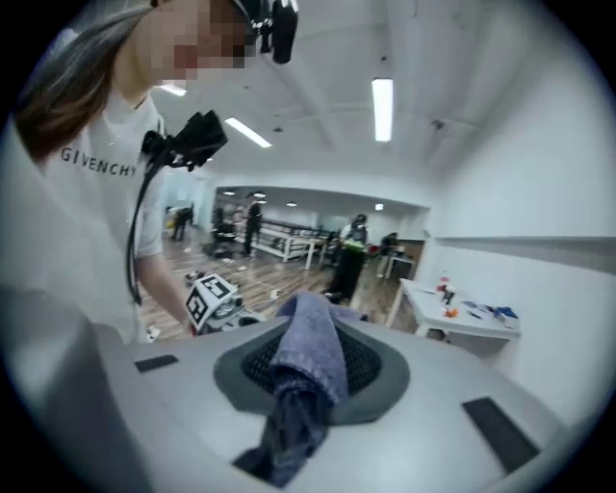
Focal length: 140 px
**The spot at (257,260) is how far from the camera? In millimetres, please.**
3887 millimetres.

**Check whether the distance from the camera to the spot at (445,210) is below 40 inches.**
No.

